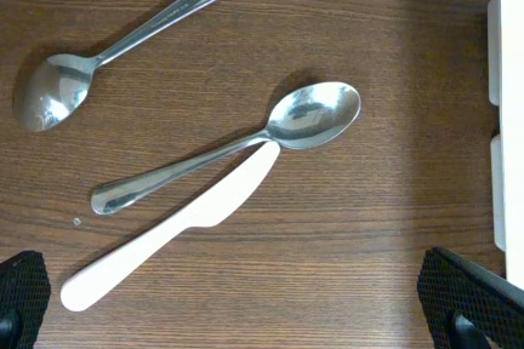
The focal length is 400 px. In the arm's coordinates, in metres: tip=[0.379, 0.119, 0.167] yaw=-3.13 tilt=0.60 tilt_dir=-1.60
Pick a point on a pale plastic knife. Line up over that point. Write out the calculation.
Pale plastic knife: at (204, 213)
Where the gripper would land: (227, 216)
Offset right in the image ≈ -0.016 m
Offset up in the image ≈ 0.002 m
Image right, in the arm's axes = (cos(yaw), sin(yaw)) = (cos(-3.13), sin(-3.13)) = (-1.000, -0.012)
Image up, in the arm's axes = (-sin(yaw), cos(yaw)) = (0.012, -1.000)
Move = offset right × image right + offset up × image up = -0.016 × (-1.000, -0.012) + 0.002 × (0.012, -1.000) = (0.016, -0.002) m
Target = tip + move = (0.379, 0.119) + (0.016, -0.002) = (0.395, 0.117) m
Distance to move = √(0.016² + (-0.002)²) = 0.016 m
Lined up already (within 0.02 m)? 0.016 < 0.02, so yes
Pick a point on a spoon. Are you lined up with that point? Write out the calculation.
Spoon: at (317, 110)
Where the gripper would land: (227, 216)
Offset right in the image ≈ 0.062 m
Offset up in the image ≈ 0.074 m
Image right, in the arm's axes = (cos(yaw), sin(yaw)) = (cos(-3.13), sin(-3.13)) = (-1.000, -0.012)
Image up, in the arm's axes = (-sin(yaw), cos(yaw)) = (0.012, -1.000)
Move = offset right × image right + offset up × image up = 0.062 × (-1.000, -0.012) + 0.074 × (0.012, -1.000) = (-0.061, -0.075) m
Target = tip + move = (0.379, 0.119) + (-0.061, -0.075) = (0.318, 0.044) m
Distance to move = √((-0.061)² + (-0.075)²) = 0.097 m
Lined up (within 0.02 m)? 0.097 ≥ 0.02, so no
